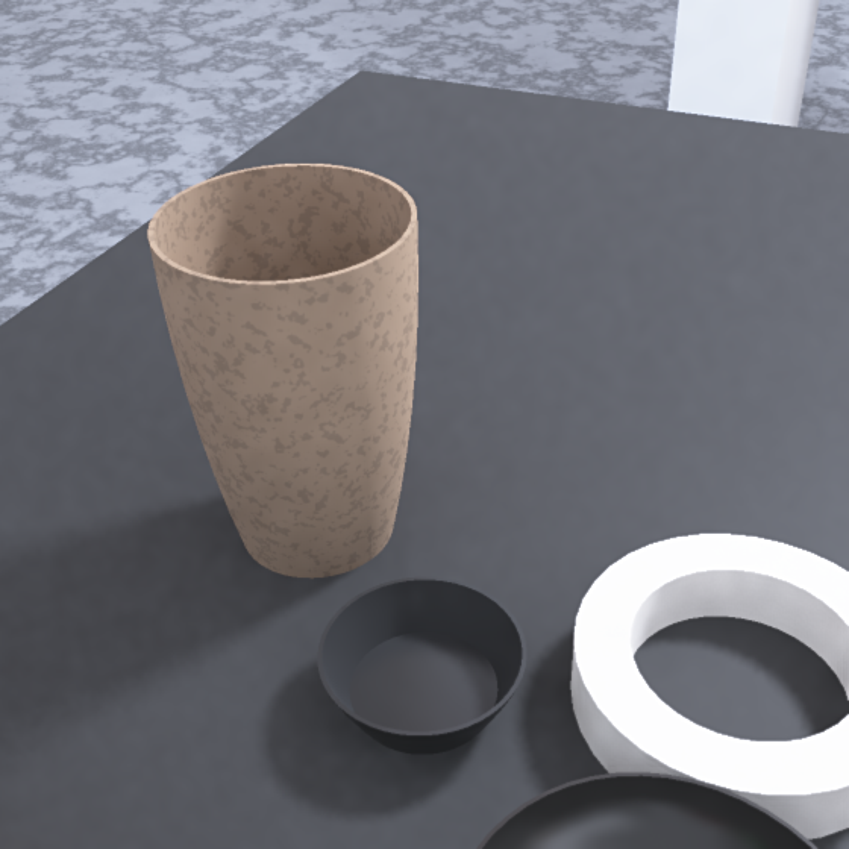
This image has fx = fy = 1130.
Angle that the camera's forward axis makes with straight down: 54°
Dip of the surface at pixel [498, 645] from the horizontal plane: 65°
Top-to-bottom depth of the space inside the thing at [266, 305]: 13.1 centimetres
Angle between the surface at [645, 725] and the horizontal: 0°
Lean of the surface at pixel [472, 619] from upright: 25°
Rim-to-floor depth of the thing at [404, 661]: 1.9 centimetres
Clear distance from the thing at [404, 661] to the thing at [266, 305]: 3.0 centimetres
